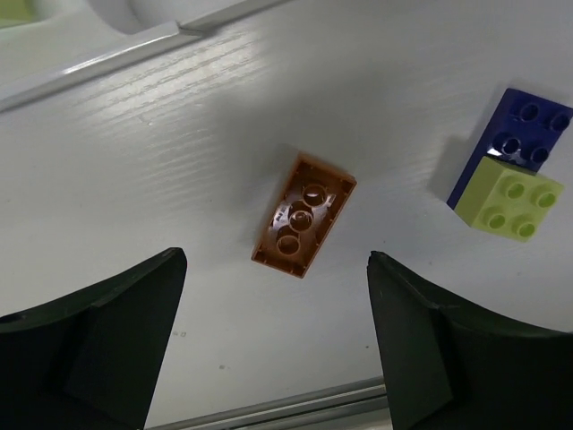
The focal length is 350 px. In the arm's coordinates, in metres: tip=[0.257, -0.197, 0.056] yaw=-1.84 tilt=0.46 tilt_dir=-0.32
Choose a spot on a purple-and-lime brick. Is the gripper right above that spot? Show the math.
Purple-and-lime brick: pixel (510, 167)
Where the gripper would land: (273, 218)
Gap right in the picture ~ 0.113 m
Gap up in the picture ~ 0.031 m
Picture right, in the arm's axes = (cos(yaw), sin(yaw)) = (cos(-1.84), sin(-1.84)) = (-0.266, -0.964)
Picture up, in the arm's axes = (-sin(yaw), cos(yaw)) = (0.964, -0.266)
Move = gap right * picture right + gap up * picture up = 0.113 * (-0.266, -0.964) + 0.031 * (0.964, -0.266) = (0.000, -0.117) m
Goal = tip + move = (0.257, -0.197) + (0.000, -0.117) = (0.257, -0.314) m
Distance to move = sqrt(0.000**2 + (-0.117)**2) = 0.117 m
Lined up (within 0.02 m)? 0.117 >= 0.02, so no
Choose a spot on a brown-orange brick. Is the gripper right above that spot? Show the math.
Brown-orange brick: pixel (304, 216)
Where the gripper would land: (273, 218)
Gap right in the picture ~ 0.016 m
Gap up in the picture ~ 0.000 m
Picture right, in the arm's axes = (cos(yaw), sin(yaw)) = (cos(-1.84), sin(-1.84)) = (-0.266, -0.964)
Picture up, in the arm's axes = (-sin(yaw), cos(yaw)) = (0.964, -0.266)
Move = gap right * picture right + gap up * picture up = 0.016 * (-0.266, -0.964) + 0.000 * (0.964, -0.266) = (-0.004, -0.015) m
Goal = tip + move = (0.257, -0.197) + (-0.004, -0.015) = (0.253, -0.212) m
Distance to move = sqrt((-0.004)**2 + (-0.015)**2) = 0.016 m
Lined up (within 0.02 m)? 0.016 < 0.02, so yes
